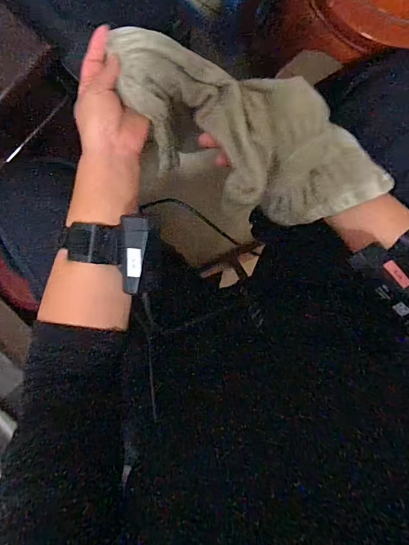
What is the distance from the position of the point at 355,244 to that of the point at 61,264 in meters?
0.29

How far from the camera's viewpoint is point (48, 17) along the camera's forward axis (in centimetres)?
45.1

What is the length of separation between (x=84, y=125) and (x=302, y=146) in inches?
8.57

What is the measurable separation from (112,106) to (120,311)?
193 millimetres

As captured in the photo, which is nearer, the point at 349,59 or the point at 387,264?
the point at 387,264

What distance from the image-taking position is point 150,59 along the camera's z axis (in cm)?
31.0

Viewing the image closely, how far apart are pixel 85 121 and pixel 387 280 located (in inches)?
12.28

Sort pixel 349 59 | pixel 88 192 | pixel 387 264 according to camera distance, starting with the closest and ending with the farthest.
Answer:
pixel 88 192 → pixel 387 264 → pixel 349 59

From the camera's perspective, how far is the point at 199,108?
14.95 inches

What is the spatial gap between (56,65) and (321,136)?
415mm

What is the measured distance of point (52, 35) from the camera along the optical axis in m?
0.47

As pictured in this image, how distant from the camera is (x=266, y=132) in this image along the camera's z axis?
36.6 centimetres

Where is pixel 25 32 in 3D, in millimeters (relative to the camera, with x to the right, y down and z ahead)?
(-262, -354, 445)

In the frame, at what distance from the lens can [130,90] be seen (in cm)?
32.5

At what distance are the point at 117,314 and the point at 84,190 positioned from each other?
0.12 metres

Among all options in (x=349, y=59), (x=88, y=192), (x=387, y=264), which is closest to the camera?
(x=88, y=192)

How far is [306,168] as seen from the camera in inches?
14.93

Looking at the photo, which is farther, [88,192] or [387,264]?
[387,264]

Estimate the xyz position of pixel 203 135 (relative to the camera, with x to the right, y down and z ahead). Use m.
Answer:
(-0.002, -0.154, 0.378)

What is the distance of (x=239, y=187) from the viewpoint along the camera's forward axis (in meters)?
0.38

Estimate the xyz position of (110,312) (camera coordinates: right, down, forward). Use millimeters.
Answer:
(-89, 29, 348)

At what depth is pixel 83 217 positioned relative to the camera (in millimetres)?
324
